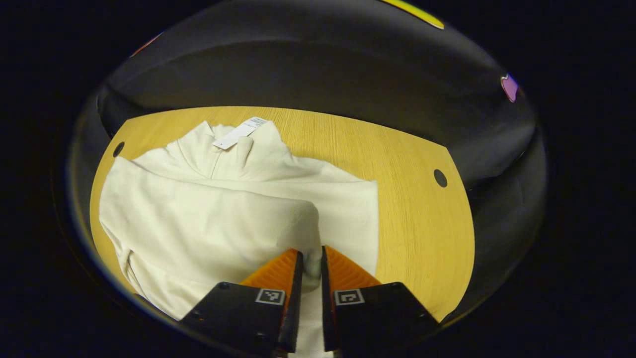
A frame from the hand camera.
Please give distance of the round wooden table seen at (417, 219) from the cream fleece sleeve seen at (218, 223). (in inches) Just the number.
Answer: 13.0
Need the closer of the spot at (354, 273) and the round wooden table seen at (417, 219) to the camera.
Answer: spot at (354, 273)
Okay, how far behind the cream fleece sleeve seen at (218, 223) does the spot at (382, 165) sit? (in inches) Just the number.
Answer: 5.8
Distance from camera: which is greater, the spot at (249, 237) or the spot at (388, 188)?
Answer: spot at (388, 188)
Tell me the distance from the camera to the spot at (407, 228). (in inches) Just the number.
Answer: 9.5
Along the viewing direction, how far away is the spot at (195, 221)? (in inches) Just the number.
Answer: 6.5
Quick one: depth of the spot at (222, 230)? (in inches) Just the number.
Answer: 6.3
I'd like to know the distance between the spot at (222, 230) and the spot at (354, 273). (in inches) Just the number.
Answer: 6.1
